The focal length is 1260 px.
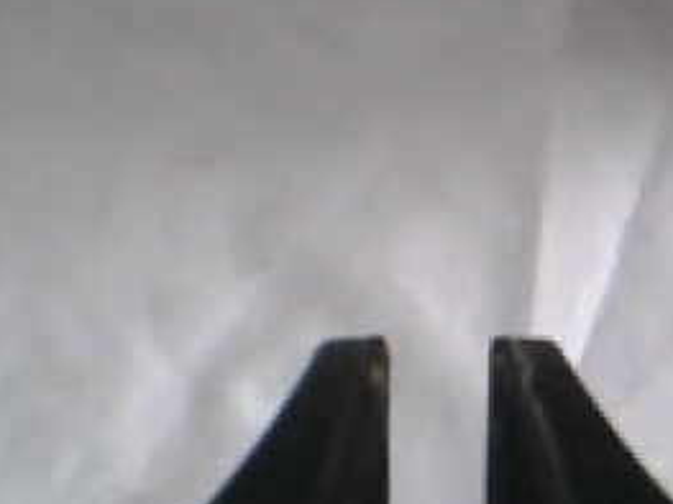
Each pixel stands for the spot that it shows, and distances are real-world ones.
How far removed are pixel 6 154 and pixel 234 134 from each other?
0.037 m

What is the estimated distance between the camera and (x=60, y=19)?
21.8 cm

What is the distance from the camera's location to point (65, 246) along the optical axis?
0.206 m

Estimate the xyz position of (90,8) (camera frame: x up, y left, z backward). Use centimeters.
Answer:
(4.2, 4.3, -21.9)

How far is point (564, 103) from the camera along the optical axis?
8.62 inches

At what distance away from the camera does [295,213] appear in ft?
0.688

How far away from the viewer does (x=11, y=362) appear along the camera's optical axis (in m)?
0.200

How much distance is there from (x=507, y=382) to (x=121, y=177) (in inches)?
4.64

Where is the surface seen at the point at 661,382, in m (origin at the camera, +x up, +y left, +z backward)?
(-0.021, -0.053, -0.205)

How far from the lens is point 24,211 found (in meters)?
0.208

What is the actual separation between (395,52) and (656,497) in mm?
142

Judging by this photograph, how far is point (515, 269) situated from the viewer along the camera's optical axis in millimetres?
209

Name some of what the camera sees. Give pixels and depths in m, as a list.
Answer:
- sleeve (290, 103): 0.216 m

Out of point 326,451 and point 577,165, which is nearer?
point 326,451

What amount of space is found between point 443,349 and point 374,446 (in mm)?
108

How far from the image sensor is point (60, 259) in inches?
8.09

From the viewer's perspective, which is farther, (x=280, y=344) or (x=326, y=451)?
(x=280, y=344)

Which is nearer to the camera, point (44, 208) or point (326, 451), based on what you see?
point (326, 451)
